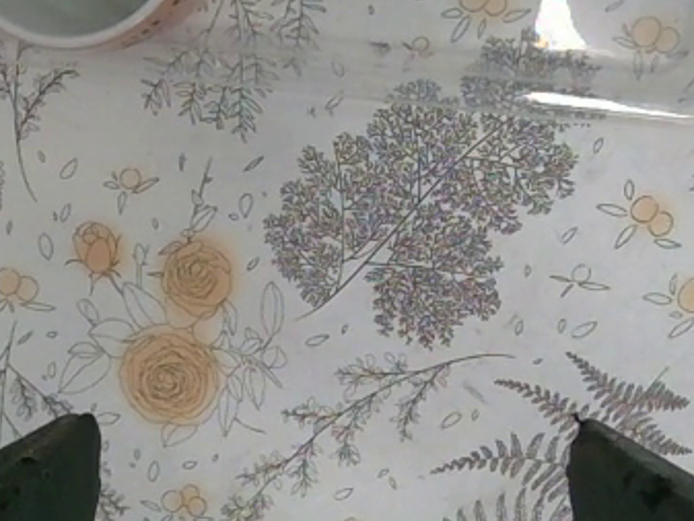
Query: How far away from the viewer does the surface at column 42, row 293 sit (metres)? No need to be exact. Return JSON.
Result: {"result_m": 0.34}
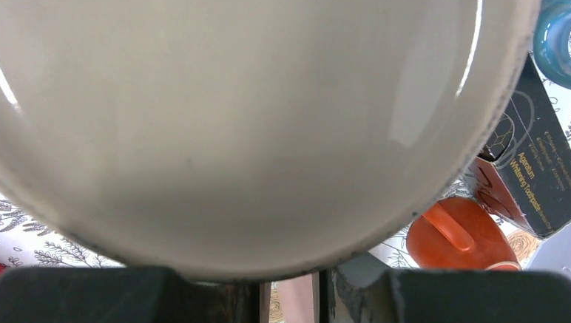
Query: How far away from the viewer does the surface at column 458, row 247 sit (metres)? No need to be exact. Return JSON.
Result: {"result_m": 0.20}
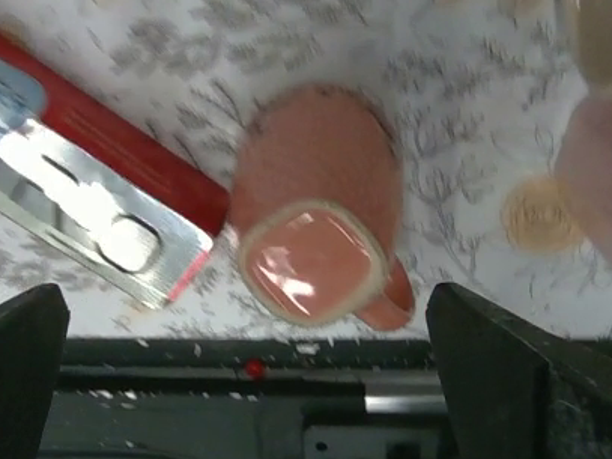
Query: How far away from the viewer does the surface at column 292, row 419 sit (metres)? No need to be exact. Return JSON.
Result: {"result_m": 0.35}
